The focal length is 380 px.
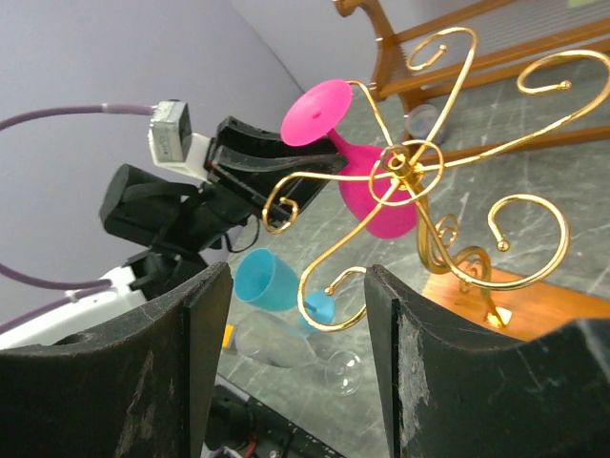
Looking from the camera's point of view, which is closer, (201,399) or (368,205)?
(201,399)

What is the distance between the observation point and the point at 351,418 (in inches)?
20.72

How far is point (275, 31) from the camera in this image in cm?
87.6

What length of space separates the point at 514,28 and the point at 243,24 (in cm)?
59.8

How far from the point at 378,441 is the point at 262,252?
301mm

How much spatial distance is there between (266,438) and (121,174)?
44.8 cm

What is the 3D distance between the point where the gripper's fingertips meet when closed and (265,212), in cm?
20.1

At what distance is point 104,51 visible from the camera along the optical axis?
0.669 m

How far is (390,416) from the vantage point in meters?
0.105

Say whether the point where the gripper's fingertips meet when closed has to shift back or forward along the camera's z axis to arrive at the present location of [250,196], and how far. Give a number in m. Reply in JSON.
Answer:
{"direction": "forward", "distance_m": 0.209}

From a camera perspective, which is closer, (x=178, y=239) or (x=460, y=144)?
(x=178, y=239)

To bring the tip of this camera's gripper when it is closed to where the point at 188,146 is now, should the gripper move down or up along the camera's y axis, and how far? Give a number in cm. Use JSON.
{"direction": "up", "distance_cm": 8.8}

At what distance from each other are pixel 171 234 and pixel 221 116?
1.760ft

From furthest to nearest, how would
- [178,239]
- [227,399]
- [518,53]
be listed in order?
[227,399]
[518,53]
[178,239]

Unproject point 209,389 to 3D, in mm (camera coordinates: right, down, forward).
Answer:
(-33, 52, 119)

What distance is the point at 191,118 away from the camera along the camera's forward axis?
0.804 m

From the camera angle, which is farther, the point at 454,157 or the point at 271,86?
the point at 271,86

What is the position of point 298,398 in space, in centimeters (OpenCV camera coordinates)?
(-2.1, 27.1, 58.9)

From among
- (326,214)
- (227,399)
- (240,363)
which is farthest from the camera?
(326,214)

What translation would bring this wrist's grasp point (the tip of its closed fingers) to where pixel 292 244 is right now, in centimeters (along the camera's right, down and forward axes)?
(-3.8, 2.1, 62.4)

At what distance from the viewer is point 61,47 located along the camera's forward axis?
2.040 feet

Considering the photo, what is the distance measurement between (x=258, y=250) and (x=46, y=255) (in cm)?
38.4

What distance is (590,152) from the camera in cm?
51.9

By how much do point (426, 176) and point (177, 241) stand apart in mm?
447

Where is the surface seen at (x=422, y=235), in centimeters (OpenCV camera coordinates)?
(8.9, 0.7, 30.0)

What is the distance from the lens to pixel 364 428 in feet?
1.669

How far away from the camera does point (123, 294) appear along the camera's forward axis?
1.230 feet
